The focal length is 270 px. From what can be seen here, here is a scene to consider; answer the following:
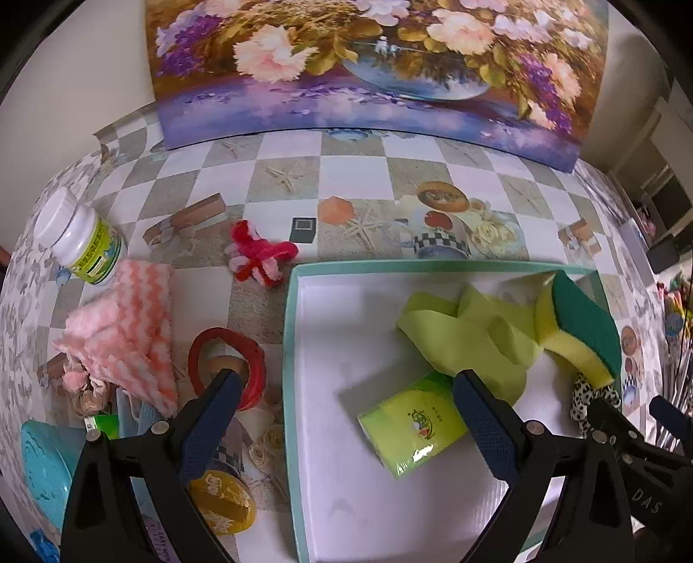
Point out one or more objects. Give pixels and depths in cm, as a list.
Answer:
- tape roll [255,368]: 15.6 cm

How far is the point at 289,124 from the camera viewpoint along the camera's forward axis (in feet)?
0.82

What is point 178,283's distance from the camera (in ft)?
0.62

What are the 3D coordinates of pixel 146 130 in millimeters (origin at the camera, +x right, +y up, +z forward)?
(-294, 248, 249)

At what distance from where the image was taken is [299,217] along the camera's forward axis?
212mm

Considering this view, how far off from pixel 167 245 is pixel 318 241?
0.467ft

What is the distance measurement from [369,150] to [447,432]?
26.0cm

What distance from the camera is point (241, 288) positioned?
189 mm

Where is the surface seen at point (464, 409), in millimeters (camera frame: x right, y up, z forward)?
(50, -47, 96)

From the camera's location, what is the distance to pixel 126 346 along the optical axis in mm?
138

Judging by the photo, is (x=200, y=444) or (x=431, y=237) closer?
(x=200, y=444)

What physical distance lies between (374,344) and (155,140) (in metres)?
0.40

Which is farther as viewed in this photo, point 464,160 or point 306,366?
point 464,160

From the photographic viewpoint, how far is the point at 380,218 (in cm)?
21.4

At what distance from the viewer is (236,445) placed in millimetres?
150

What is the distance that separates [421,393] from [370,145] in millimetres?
243

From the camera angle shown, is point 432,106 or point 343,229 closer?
point 343,229

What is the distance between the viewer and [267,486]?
0.14 m
